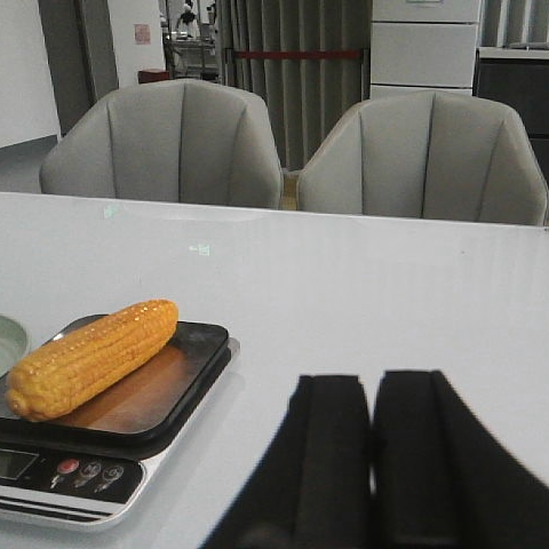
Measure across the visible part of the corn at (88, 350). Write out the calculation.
True size ~ 4.3 cm
Edges: (76, 330), (110, 384)
Size in the image = sqrt((110 - 76)**2 + (384 - 330)**2) = 64 px
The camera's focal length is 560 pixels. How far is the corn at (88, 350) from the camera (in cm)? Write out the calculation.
Depth = focal length * true size / size in the image = 560 * 4.3 / 64 = 37.6 cm
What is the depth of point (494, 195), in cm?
111.2
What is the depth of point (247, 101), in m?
1.200
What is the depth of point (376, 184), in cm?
118.7
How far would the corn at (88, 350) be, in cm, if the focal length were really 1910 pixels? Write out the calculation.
Depth = focal length * true size / size in the image = 1910 * 4.3 / 64 = 128.3 cm
